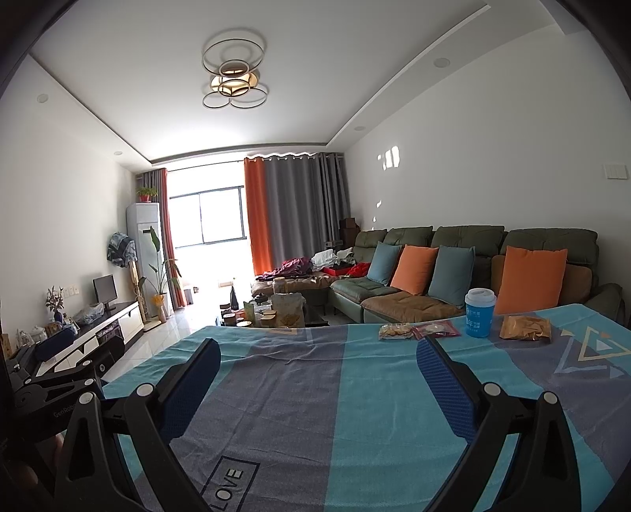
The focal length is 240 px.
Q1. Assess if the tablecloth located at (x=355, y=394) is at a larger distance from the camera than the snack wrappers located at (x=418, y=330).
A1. No.

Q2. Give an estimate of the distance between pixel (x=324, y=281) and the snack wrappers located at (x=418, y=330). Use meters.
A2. The vector from pixel (x=324, y=281) to the snack wrappers located at (x=418, y=330) has a length of 2.19 m.

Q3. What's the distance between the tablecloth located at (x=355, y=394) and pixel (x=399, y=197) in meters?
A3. In the real scene, the tablecloth located at (x=355, y=394) and pixel (x=399, y=197) are separated by 2.73 m, point to point.

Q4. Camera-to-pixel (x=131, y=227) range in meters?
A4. Looking through the camera, pixel (x=131, y=227) is about 2.72 m away.

